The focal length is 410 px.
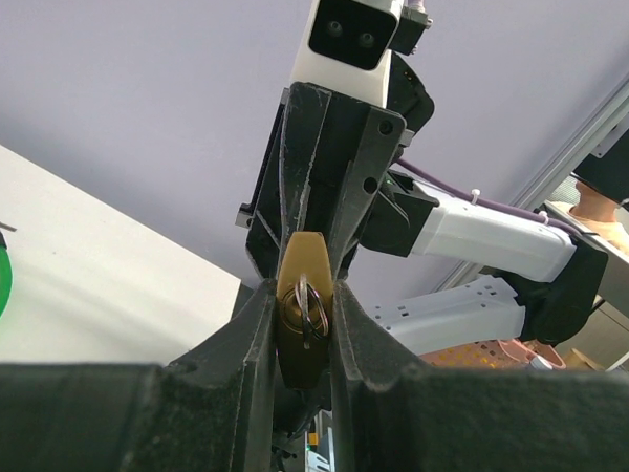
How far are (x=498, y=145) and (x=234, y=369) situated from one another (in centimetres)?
72.1

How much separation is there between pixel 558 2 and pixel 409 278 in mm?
509

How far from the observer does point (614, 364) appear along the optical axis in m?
3.941

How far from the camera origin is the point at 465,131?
67.6 centimetres

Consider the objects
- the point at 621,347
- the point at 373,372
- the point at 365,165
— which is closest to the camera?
the point at 373,372

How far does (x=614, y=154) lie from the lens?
77.9cm

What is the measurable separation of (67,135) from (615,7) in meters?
0.879

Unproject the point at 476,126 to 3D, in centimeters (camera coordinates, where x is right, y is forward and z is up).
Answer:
(26.8, 67.3, 18.2)

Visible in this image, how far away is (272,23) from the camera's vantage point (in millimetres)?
610

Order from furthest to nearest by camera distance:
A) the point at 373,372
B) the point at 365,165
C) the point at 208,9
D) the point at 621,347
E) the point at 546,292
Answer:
1. the point at 621,347
2. the point at 208,9
3. the point at 546,292
4. the point at 365,165
5. the point at 373,372

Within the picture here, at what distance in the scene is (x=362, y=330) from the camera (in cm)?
9.7

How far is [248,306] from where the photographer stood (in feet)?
0.373

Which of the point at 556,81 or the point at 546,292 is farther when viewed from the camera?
the point at 556,81

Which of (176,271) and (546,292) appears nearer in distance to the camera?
(546,292)

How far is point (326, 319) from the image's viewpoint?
11.7 cm

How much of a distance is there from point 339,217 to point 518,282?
12.93 inches

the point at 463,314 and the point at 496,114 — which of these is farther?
the point at 496,114

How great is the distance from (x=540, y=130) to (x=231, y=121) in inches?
20.37

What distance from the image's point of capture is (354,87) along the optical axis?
9.26 inches

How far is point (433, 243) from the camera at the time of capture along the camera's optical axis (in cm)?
36.9

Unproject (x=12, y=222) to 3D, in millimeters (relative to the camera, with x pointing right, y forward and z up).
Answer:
(-371, 493, 16)

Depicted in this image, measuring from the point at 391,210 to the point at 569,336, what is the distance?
0.288m

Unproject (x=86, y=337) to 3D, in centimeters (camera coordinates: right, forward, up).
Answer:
(-24.1, 42.6, -10.7)
